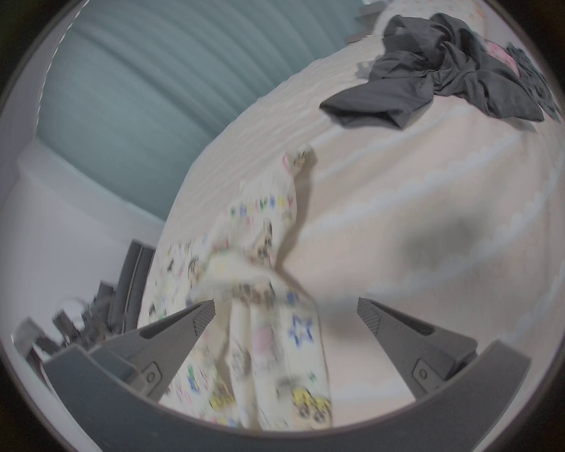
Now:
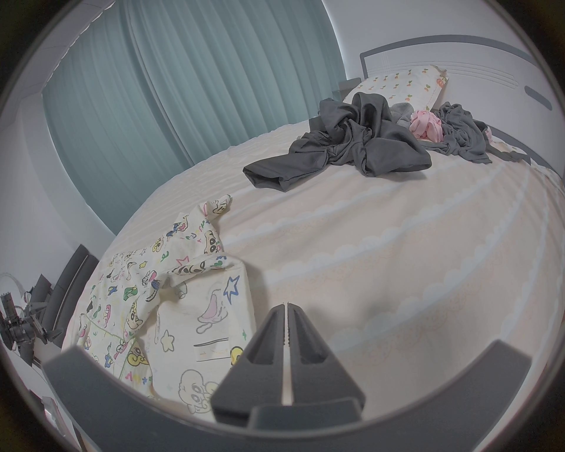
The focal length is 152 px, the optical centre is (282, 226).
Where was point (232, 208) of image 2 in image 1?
[323, 159]
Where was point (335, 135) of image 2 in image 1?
[433, 58]
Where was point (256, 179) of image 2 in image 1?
[342, 117]
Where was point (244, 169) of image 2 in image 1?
[322, 105]
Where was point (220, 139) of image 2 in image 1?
[242, 95]
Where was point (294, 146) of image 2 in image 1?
[378, 70]
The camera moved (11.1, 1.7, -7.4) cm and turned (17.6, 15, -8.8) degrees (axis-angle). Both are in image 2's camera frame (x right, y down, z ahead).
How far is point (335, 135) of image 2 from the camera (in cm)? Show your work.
Match in image 1: (433, 58)
Lens distortion: too large to triangulate
Depth: about 27.4 cm
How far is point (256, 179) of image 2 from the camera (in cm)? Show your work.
Match in image 1: (342, 117)
Lens distortion: too large to triangulate
Depth: about 31.9 cm
